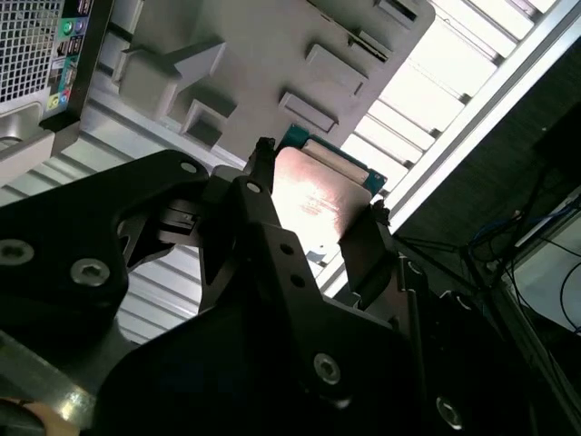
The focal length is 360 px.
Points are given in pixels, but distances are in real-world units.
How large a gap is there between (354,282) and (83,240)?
95 mm

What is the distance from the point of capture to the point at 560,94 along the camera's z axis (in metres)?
1.099

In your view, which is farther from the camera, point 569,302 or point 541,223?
point 569,302

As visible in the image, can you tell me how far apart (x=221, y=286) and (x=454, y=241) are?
1.466 m

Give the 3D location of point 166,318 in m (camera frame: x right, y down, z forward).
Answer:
(-0.178, 0.149, 0.524)

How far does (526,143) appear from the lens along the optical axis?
3.891 ft

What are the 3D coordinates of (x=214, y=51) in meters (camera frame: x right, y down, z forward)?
(-0.063, -0.140, 0.304)

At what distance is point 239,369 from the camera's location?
6.4cm

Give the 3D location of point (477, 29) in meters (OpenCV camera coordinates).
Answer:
(0.161, -0.159, 0.303)

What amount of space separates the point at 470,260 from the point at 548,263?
269mm

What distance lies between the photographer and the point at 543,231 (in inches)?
46.46

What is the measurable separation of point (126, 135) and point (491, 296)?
43.21 inches

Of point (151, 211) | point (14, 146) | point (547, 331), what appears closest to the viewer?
point (151, 211)

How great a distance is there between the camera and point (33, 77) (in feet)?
0.934

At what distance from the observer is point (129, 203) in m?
0.084

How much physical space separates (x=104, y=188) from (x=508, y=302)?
1279 mm

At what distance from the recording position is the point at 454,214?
1343mm

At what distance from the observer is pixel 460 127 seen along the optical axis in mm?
347

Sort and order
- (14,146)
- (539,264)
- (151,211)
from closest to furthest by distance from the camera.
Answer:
1. (151,211)
2. (14,146)
3. (539,264)

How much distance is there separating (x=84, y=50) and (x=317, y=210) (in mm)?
302

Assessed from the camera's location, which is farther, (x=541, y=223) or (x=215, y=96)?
(x=541, y=223)

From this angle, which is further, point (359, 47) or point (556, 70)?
point (556, 70)

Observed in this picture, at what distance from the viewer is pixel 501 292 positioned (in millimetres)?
1110
